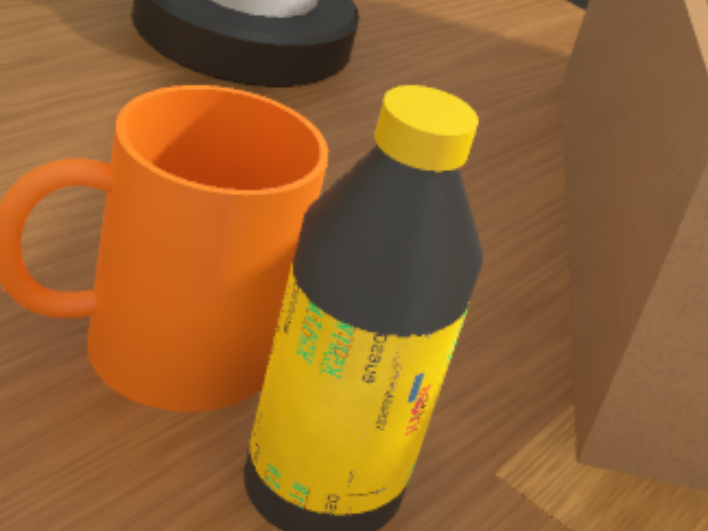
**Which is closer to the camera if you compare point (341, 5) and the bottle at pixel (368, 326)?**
The bottle at pixel (368, 326) is closest.

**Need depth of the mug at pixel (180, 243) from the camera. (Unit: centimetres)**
Around 40.2 centimeters.

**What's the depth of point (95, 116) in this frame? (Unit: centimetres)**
I'd estimate 60.5 centimeters.

